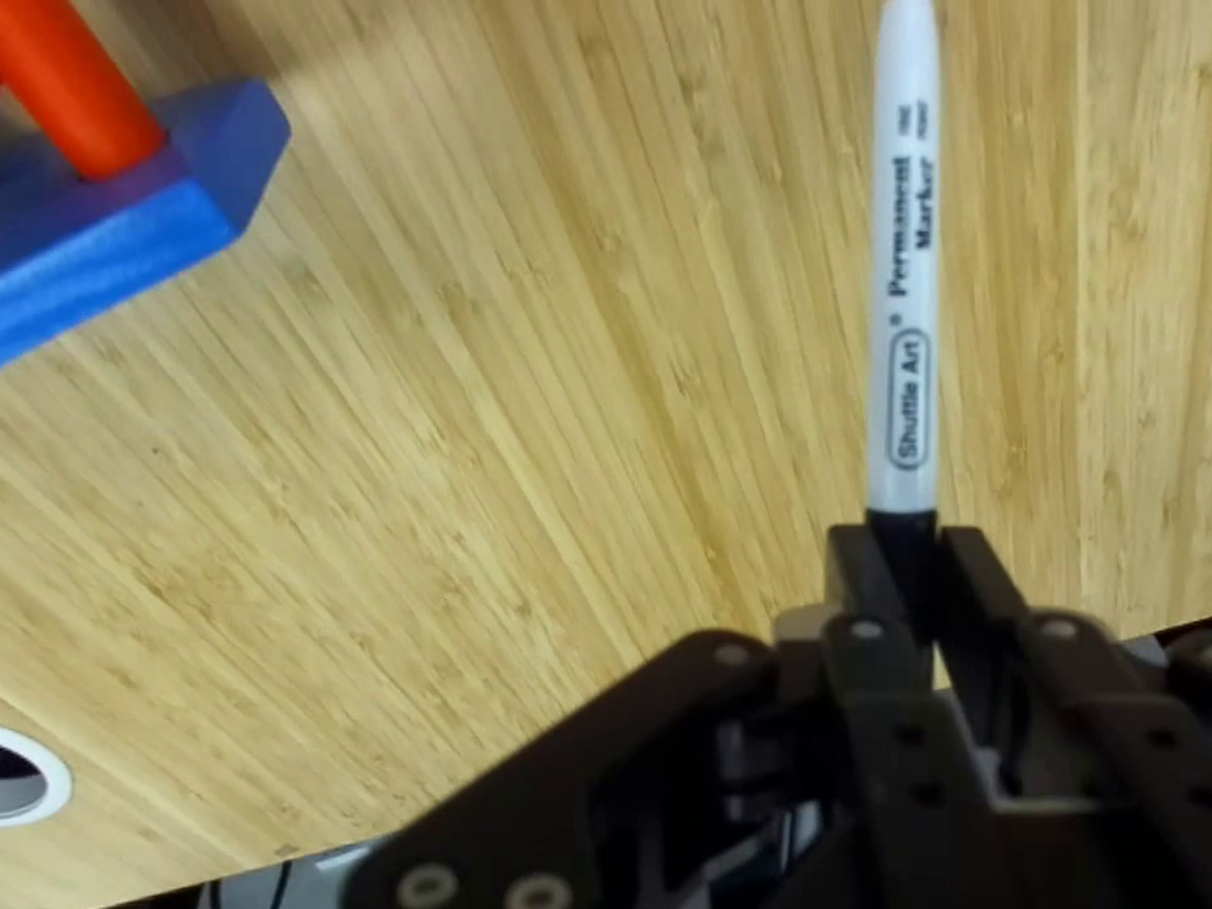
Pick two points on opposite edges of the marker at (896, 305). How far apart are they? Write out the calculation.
Real size ≈ 1.0 cm
Opposite edges: (872, 305), (936, 306)
Apparent size = √((936 - 872)² + (306 - 305)²) = 64 px
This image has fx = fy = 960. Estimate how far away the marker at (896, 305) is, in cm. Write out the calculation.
Depth = focal length · real size / apparent size = 960 · 1.0 / 64 = 15.0 cm
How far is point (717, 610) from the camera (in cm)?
43.5
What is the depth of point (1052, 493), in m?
0.416
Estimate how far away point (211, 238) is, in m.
0.191
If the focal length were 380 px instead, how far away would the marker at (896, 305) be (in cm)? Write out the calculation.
Depth = focal length · real size / apparent size = 380 · 1.0 / 64 = 5.9 cm
